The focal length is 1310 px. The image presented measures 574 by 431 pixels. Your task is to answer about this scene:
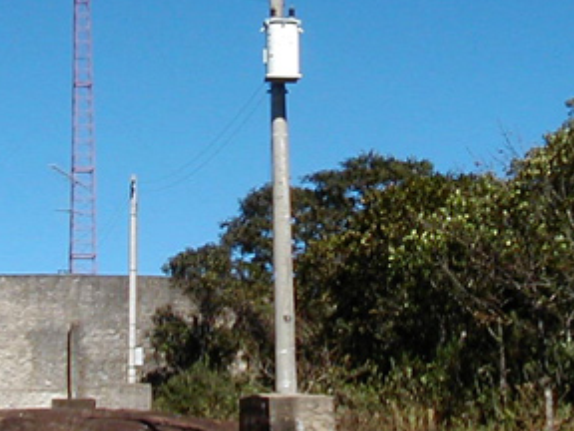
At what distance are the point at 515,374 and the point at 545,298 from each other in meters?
2.06

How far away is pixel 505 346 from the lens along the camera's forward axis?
67.5 ft

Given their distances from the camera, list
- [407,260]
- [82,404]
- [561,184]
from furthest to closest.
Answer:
1. [82,404]
2. [407,260]
3. [561,184]

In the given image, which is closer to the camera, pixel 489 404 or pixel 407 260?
pixel 489 404

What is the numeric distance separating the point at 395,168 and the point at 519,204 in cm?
2033

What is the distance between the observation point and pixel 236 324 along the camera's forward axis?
31.5 m

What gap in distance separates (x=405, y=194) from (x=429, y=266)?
12.6ft

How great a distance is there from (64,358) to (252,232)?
25.2 ft

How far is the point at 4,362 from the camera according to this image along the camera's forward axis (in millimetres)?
32949

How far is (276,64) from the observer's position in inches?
690

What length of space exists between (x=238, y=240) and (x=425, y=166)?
6.06 meters

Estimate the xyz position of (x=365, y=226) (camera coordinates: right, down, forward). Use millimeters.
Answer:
(1581, 220, 26877)

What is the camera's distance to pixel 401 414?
809 inches

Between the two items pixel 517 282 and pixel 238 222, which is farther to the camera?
pixel 238 222

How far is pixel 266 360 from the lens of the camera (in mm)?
30138

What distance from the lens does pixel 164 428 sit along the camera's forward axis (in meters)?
21.2

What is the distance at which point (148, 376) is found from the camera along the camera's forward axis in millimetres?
32876

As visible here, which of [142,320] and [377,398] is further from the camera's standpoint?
[142,320]

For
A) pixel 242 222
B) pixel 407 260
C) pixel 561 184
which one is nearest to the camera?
pixel 561 184

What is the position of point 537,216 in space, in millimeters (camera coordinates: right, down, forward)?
(3494, 9, 18869)

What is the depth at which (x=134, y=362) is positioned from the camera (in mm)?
31054

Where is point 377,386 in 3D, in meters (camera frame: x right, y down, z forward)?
(1.58, 3.01, 23.48)

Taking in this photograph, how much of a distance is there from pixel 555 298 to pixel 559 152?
2023 millimetres
